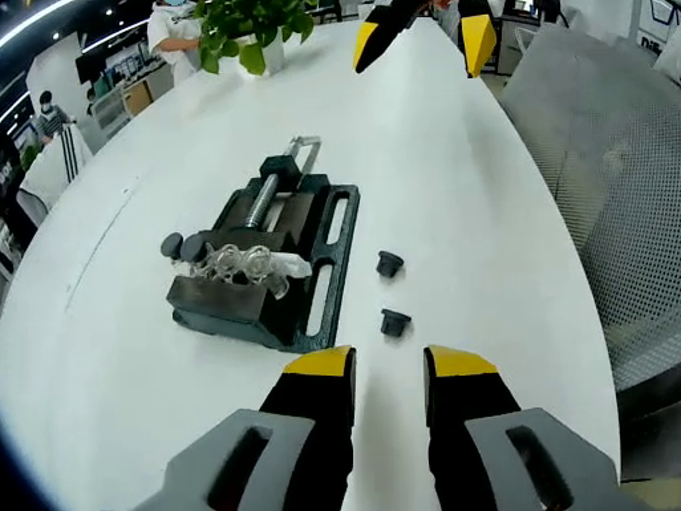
3D dist the point at (243, 292) to the point at (178, 93) (mm) = 1069
the point at (178, 93) range from camera (mm) = 809
the point at (441, 207) z distance from camera (mm) = 222
depth offset the point at (270, 190) relative to the point at (408, 372) (mm) = 69
